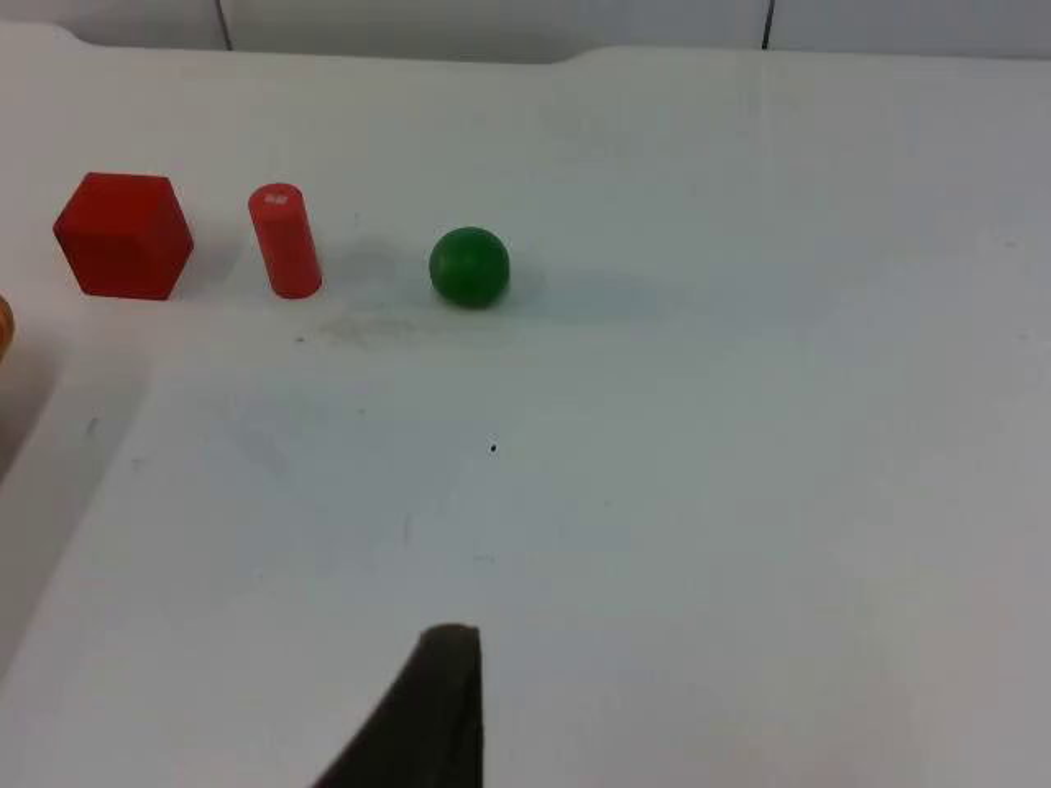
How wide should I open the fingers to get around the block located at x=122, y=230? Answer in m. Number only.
0.073
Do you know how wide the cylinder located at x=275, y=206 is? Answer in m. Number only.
0.028
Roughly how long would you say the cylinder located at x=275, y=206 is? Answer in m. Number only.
0.064
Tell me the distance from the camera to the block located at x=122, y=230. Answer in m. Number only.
0.529
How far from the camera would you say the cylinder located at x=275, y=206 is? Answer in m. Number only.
0.524
